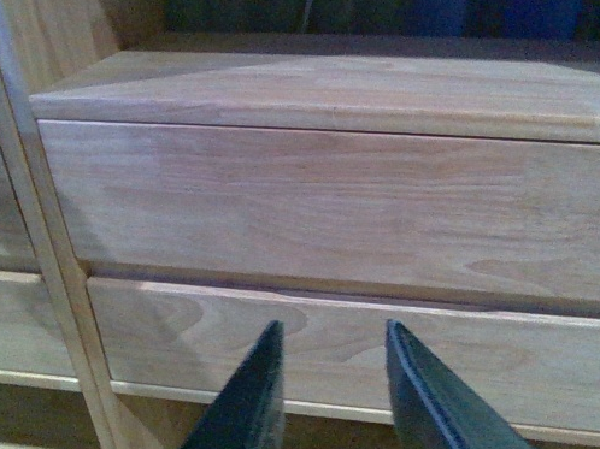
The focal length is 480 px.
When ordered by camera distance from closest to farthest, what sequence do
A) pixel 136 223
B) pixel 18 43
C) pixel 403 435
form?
pixel 403 435, pixel 18 43, pixel 136 223

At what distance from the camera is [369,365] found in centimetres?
44.8

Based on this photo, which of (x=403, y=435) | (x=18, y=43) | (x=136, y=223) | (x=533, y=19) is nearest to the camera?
(x=403, y=435)

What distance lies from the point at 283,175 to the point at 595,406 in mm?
362

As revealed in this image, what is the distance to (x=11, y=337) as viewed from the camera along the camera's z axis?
0.488 metres

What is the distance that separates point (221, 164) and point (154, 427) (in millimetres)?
465

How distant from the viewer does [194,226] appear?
0.388 metres

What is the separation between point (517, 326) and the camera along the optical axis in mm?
405

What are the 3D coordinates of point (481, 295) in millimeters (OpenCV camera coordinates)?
(151, 59, 399)

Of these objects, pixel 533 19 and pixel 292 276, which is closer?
pixel 292 276

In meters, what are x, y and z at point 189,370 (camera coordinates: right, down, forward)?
(-0.112, 0.148, 0.482)

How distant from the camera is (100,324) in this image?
18.25 inches

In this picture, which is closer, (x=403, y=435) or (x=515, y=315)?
(x=403, y=435)

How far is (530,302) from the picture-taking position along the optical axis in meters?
0.399

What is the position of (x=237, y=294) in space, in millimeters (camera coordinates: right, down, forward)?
(-55, 62, 427)

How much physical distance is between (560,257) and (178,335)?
1.110ft

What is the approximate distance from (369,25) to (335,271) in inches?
16.79

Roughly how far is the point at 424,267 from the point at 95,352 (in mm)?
338

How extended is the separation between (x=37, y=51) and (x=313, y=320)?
310 millimetres

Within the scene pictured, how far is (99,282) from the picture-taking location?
439mm

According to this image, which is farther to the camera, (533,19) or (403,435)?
(533,19)

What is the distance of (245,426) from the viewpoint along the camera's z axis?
0.068 metres

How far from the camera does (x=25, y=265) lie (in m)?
0.444
